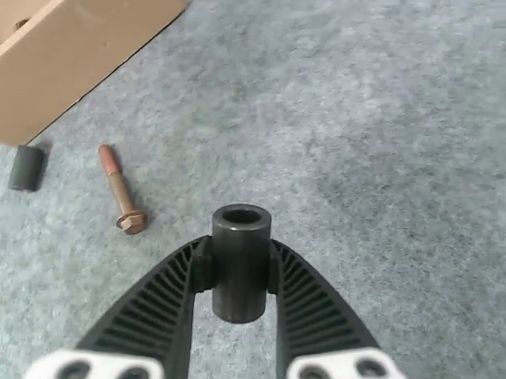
> What's the real length of the black sleeve at (239, 265), longest dimension in m?
0.04 meters.
> Which is closer to the camera if you compare the loose sleeve at (26, 167) and the black sleeve at (239, 265)?
The black sleeve.
> What distance separates the black sleeve at (239, 265) from the loose sleeve at (26, 167) in m?
0.24 meters.
